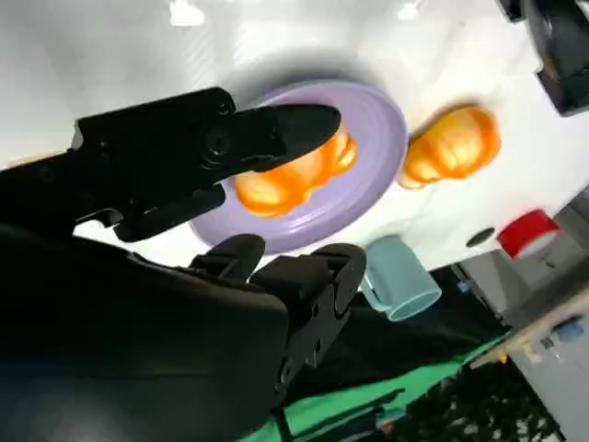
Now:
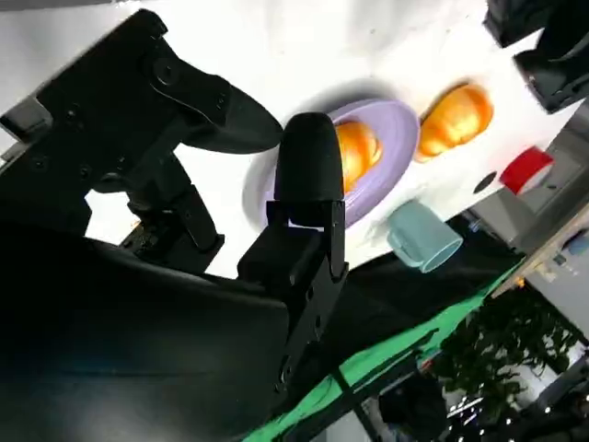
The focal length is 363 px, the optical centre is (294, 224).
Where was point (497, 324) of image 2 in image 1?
[472, 397]
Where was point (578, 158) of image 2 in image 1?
[582, 242]
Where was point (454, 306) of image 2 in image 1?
[426, 367]
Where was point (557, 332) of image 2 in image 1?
[532, 420]
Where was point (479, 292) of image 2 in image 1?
[455, 358]
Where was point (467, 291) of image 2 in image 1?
[442, 354]
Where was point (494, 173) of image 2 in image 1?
[492, 229]
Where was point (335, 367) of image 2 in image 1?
[281, 409]
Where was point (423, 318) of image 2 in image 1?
[390, 374]
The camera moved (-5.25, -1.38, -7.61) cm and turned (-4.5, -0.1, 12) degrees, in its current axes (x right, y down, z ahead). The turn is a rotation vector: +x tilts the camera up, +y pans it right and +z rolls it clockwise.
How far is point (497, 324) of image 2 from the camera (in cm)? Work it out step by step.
Same point in image 1: (472, 397)
Lens distortion: small
Without the rotation = (472, 397) rotated by (4.5, 0.1, -12) degrees = (496, 324)
Disparity in x = 496 − 497 = -1 px, too small to triangulate
Estimated depth ≈ 320.8 cm
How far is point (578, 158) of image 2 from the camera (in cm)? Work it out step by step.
Same point in image 1: (582, 242)
Lens distortion: small
Without the rotation = (582, 242) rotated by (4.5, 0.1, -12) degrees = (579, 153)
Disparity in y = 153 − 158 = -5 px, too small to triangulate
Estimated depth ≈ 189.1 cm
